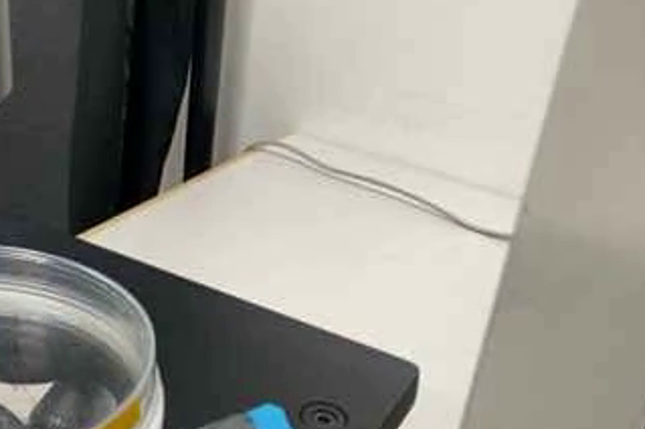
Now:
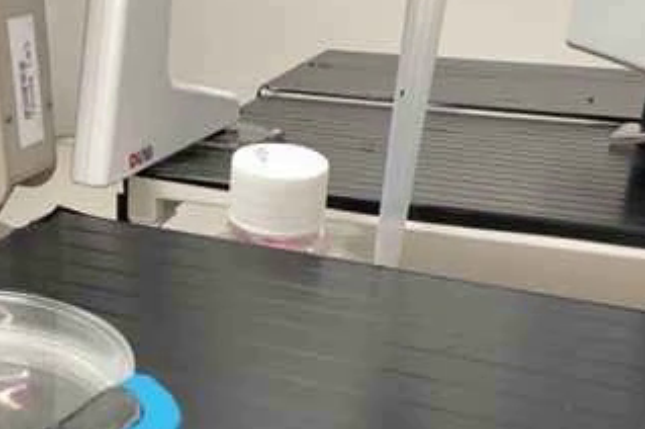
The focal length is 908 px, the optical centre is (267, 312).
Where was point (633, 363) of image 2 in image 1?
out of view
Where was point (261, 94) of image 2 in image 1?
out of view
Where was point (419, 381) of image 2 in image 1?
out of view
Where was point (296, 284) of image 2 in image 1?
out of view
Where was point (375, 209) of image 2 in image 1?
out of view
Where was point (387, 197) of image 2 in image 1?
out of view
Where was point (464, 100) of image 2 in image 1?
out of view
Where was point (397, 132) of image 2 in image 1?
out of view
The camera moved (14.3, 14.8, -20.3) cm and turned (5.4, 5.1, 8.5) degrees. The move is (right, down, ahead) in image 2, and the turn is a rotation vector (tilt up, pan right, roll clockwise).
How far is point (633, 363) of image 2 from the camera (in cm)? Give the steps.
Match in image 1: out of view, so can't triangulate
Depth ≈ 26.2 cm
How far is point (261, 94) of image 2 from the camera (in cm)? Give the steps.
Match in image 1: out of view, so can't triangulate
Depth ≈ 65.1 cm
